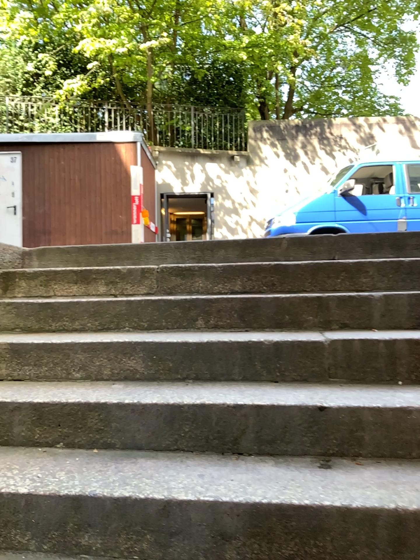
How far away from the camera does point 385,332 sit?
187 centimetres

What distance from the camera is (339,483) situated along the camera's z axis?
1275 mm

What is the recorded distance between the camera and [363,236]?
8.77 ft

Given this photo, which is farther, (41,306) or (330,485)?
(41,306)

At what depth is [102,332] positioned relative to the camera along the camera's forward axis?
218cm

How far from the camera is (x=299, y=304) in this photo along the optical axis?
217 centimetres

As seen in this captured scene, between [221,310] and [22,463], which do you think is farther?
[221,310]

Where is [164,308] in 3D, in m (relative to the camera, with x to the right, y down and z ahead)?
(-0.23, 0.15, 2.29)

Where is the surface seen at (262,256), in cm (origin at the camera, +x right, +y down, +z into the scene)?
(30, -13, 274)

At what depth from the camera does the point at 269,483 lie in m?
1.28

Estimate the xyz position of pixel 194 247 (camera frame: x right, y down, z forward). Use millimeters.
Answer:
(-98, -189, 2842)

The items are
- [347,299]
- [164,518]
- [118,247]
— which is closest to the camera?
[164,518]

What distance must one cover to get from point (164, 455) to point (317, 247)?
1.59m

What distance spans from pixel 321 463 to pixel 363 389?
0.35 metres

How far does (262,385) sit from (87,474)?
705 millimetres

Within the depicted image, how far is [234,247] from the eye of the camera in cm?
285

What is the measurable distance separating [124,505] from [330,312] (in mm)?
1252

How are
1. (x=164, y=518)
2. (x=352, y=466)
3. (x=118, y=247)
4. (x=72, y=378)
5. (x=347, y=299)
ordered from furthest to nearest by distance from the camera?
1. (x=118, y=247)
2. (x=347, y=299)
3. (x=72, y=378)
4. (x=352, y=466)
5. (x=164, y=518)

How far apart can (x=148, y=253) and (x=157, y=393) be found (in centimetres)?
123

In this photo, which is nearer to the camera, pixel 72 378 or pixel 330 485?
pixel 330 485

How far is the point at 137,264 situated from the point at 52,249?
2.00 ft

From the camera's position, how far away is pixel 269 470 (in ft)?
4.52

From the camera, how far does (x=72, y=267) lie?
269 centimetres
